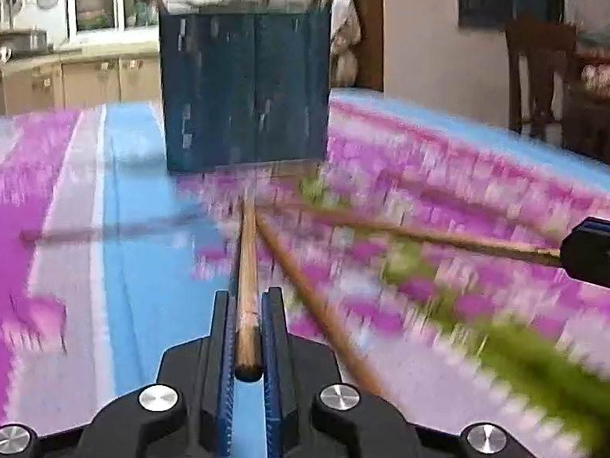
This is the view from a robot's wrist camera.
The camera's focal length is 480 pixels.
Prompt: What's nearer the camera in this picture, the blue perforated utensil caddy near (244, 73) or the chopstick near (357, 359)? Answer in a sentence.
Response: Looking at the blue perforated utensil caddy near (244, 73) and the chopstick near (357, 359), the camera sits closer to the chopstick.

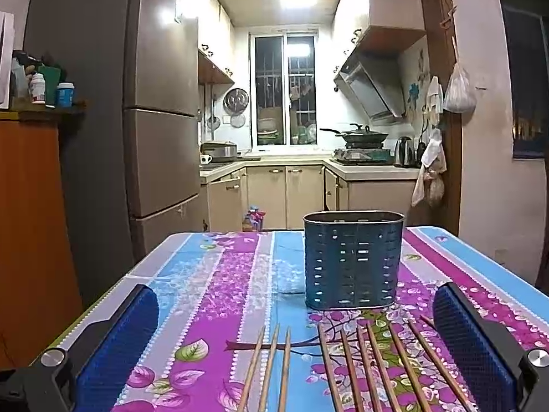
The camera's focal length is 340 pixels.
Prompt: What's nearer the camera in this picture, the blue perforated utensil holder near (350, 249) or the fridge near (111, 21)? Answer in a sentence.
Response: Looking at the blue perforated utensil holder near (350, 249) and the fridge near (111, 21), the camera sits closer to the blue perforated utensil holder.

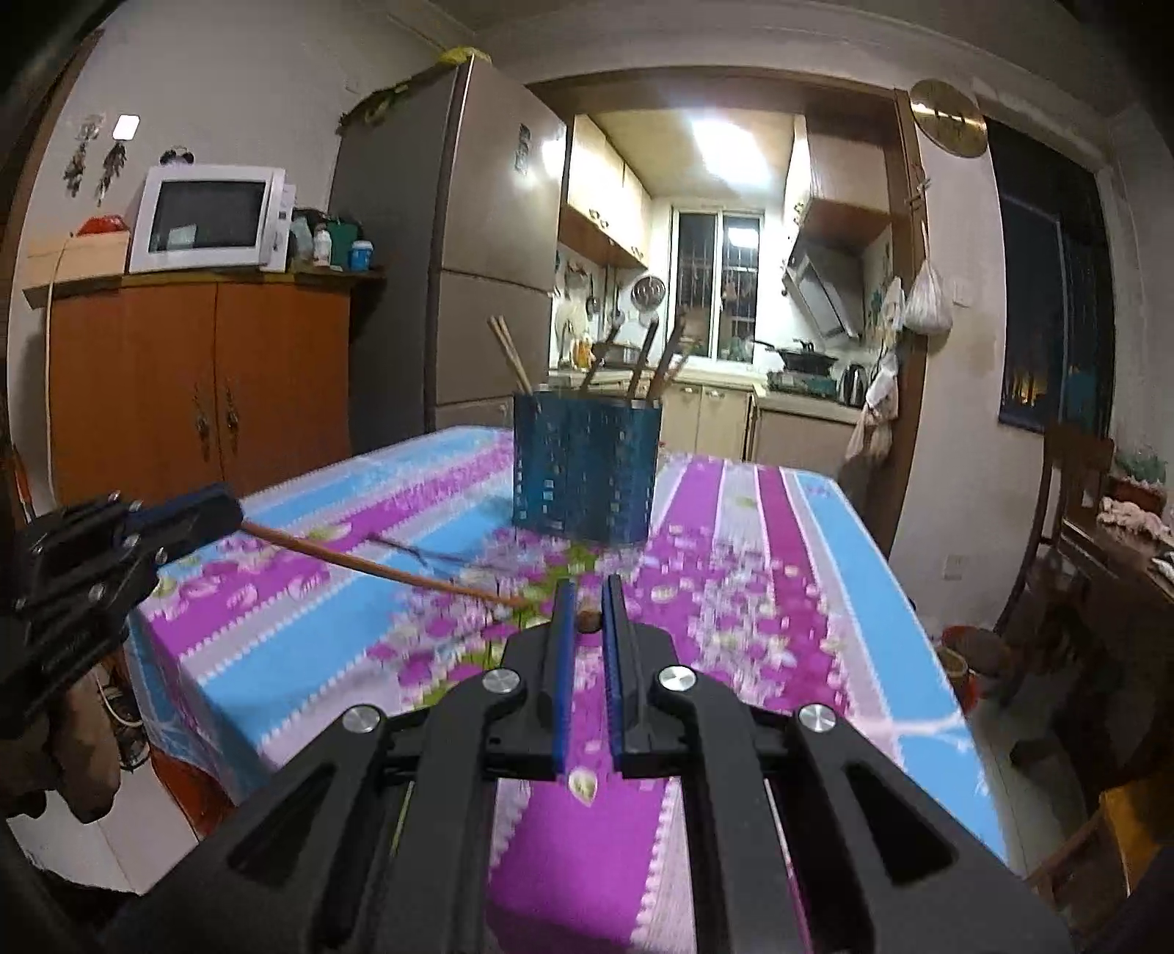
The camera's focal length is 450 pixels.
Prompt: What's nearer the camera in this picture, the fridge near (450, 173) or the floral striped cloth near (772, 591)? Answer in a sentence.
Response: Looking at the fridge near (450, 173) and the floral striped cloth near (772, 591), the camera sits closer to the floral striped cloth.

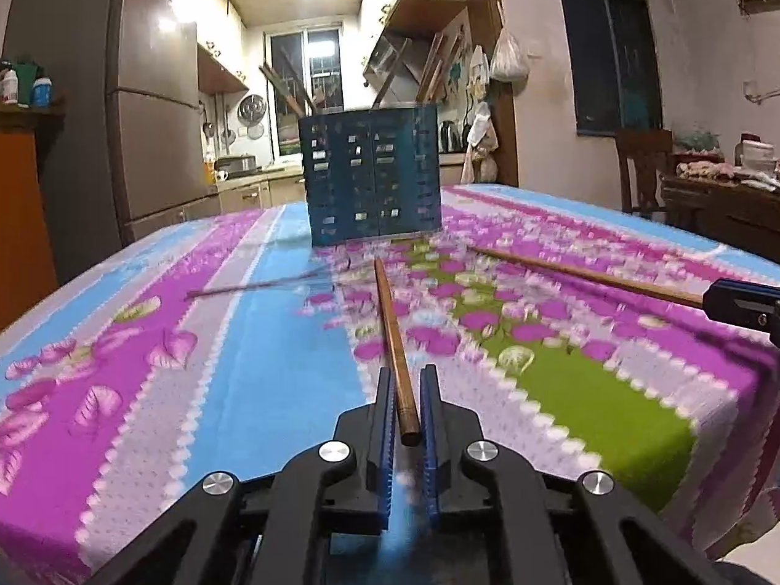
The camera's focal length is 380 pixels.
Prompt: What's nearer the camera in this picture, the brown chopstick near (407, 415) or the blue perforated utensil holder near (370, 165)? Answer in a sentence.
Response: Looking at the brown chopstick near (407, 415) and the blue perforated utensil holder near (370, 165), the camera sits closer to the brown chopstick.

